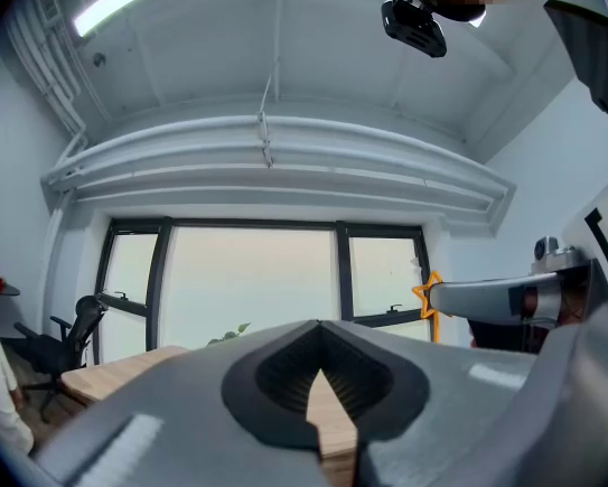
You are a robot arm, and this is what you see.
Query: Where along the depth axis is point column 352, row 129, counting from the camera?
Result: Approximately 80 cm
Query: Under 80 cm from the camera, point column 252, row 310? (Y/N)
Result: N
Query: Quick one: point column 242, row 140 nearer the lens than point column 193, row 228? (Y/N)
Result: Y
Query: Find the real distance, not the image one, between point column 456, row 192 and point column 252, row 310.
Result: Approximately 213 cm
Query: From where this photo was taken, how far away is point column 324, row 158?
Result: Approximately 100 cm
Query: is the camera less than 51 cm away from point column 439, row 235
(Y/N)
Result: N
